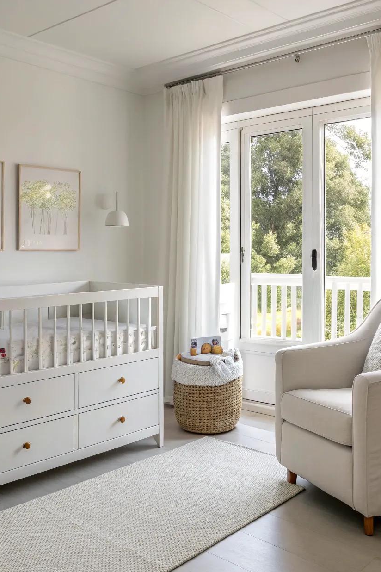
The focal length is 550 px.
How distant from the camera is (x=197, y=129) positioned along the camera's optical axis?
389 centimetres

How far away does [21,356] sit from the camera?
264cm

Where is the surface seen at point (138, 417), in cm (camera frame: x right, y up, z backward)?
(-29, -74, -312)

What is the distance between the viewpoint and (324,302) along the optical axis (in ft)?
12.0

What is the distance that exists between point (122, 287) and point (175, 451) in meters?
1.08

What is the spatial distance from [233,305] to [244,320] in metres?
0.13

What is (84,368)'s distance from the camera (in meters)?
2.85

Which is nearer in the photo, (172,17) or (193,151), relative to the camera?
(172,17)

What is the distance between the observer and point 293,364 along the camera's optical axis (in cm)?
263

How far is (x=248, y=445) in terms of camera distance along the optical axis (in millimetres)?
3219

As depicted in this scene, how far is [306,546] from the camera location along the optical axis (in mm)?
2111

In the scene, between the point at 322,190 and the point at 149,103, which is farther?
the point at 149,103

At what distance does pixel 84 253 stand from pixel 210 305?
3.24ft

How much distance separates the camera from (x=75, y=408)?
282 centimetres

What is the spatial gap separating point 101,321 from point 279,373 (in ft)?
3.89

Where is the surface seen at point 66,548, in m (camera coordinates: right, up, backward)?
(-0.46, -0.98, -2.10)

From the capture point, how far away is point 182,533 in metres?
2.21

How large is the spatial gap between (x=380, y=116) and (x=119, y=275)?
2.20 metres

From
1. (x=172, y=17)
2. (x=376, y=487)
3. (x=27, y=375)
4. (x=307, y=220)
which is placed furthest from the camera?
(x=307, y=220)

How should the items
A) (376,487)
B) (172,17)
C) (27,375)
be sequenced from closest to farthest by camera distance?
(376,487) → (27,375) → (172,17)

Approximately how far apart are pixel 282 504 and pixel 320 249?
1.74 metres

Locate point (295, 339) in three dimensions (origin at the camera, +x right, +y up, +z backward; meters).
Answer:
(0.73, -0.38, -3.85)

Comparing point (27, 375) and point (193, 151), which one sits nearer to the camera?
point (27, 375)
